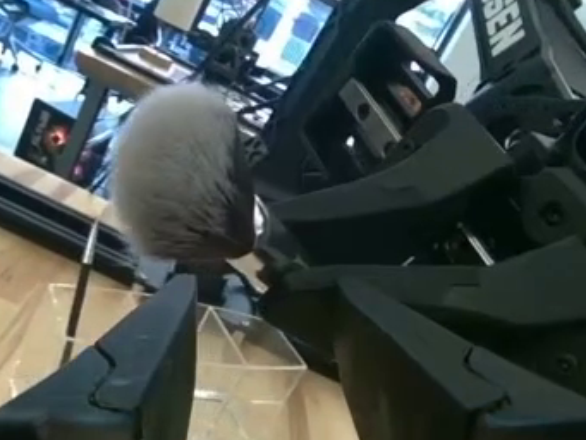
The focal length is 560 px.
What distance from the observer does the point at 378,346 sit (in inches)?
3.40

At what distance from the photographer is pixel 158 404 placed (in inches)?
2.69

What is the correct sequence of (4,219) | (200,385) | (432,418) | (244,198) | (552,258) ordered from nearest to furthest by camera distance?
(432,418), (244,198), (552,258), (200,385), (4,219)

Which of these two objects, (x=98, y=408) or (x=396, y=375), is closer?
(x=98, y=408)

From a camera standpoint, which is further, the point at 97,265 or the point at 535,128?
the point at 97,265

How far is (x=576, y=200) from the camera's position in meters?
0.153

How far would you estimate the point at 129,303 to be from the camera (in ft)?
1.682

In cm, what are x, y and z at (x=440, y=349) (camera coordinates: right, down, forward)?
(1.9, 1.7, 7.8)

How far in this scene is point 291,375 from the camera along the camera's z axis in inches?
21.45

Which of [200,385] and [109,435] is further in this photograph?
[200,385]

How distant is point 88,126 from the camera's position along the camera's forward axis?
1.777 metres

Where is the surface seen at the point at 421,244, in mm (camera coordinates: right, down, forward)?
(34, 7, 157)

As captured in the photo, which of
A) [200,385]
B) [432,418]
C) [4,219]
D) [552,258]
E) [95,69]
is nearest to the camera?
[432,418]

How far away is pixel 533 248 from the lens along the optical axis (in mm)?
156

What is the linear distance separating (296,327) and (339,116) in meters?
0.097

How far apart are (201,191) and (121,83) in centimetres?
171.0

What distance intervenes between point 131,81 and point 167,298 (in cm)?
170.8

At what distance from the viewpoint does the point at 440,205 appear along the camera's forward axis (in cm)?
15.2

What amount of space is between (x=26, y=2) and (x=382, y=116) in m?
4.218

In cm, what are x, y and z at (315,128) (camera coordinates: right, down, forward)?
(0.8, -3.4, 20.9)

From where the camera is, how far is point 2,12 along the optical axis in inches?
144.79

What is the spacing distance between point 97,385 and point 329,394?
1.705 feet

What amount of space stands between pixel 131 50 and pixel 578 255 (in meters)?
2.120
